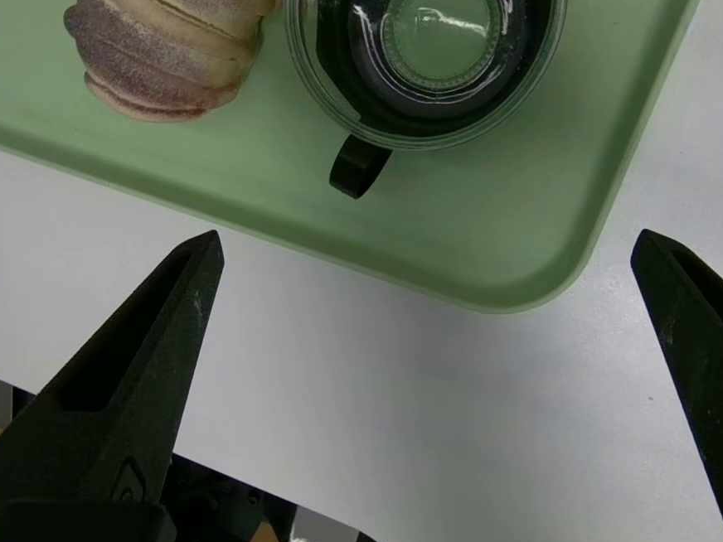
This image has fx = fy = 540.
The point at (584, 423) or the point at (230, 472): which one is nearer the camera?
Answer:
The point at (584, 423)
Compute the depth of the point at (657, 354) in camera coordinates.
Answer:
203 millimetres
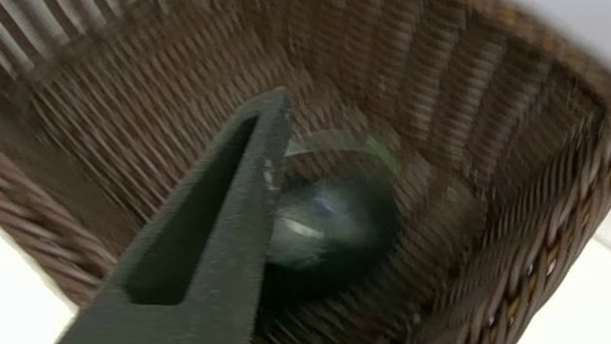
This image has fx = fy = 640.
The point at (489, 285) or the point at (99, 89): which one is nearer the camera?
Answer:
The point at (489, 285)
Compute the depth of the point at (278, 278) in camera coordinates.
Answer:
293 millimetres
